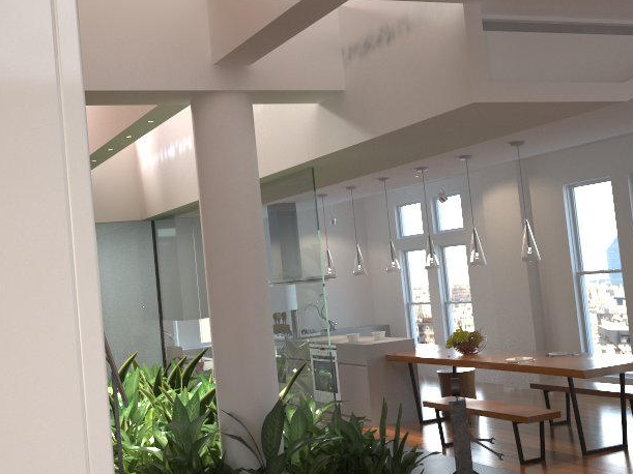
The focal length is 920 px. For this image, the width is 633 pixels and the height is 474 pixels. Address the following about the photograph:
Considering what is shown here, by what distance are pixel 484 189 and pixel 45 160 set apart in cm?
1069

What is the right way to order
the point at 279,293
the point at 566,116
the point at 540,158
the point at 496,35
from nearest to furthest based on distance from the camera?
the point at 496,35 < the point at 566,116 < the point at 279,293 < the point at 540,158

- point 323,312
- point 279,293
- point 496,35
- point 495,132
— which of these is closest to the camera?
point 496,35

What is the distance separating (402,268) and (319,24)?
29.4 feet

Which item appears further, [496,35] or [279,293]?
[279,293]

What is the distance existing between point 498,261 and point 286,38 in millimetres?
7570

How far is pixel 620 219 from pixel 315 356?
5.05m

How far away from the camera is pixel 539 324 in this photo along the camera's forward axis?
431 inches

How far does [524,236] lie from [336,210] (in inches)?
269

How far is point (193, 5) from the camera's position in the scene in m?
4.65

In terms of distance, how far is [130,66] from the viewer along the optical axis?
4478mm

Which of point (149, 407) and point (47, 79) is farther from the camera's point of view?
point (149, 407)

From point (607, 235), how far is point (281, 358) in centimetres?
506

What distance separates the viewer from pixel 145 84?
4507 mm

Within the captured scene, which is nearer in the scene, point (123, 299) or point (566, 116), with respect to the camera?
point (566, 116)

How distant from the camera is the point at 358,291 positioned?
1436 cm

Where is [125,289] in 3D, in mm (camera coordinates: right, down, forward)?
(-1839, 504, 8812)

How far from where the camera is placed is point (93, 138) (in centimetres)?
710

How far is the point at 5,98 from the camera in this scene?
3.65ft

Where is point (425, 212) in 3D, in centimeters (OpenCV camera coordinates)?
(153, -35, 1298)

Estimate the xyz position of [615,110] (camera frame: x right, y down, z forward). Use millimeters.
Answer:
(2067, -879, 6415)

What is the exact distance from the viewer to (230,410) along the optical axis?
15.3 feet

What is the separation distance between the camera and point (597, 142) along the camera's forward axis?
9.85 meters
